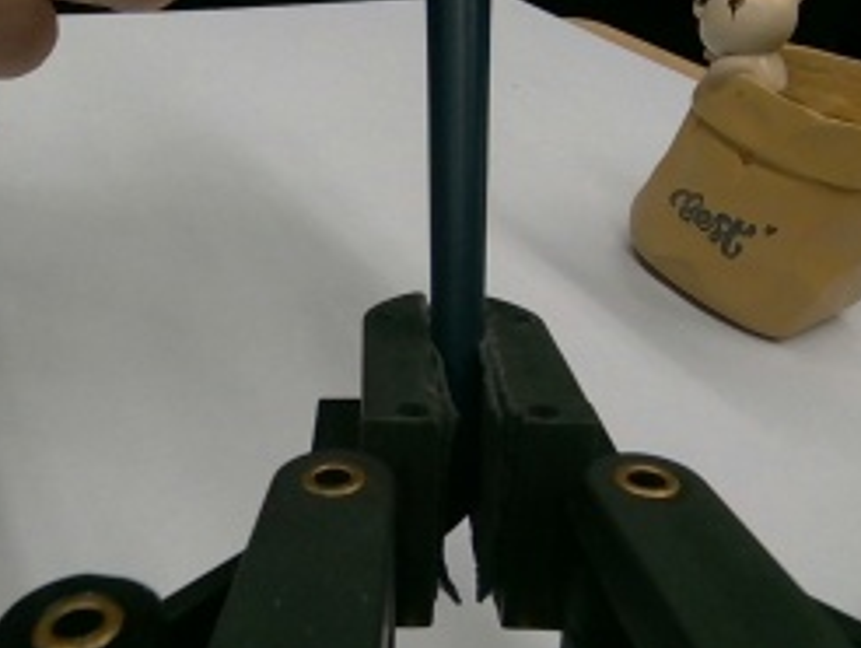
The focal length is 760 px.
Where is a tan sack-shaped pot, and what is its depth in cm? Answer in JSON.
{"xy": [796, 169], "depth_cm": 22.7}
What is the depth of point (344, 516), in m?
0.07
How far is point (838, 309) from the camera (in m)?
0.26
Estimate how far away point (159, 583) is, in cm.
16.1
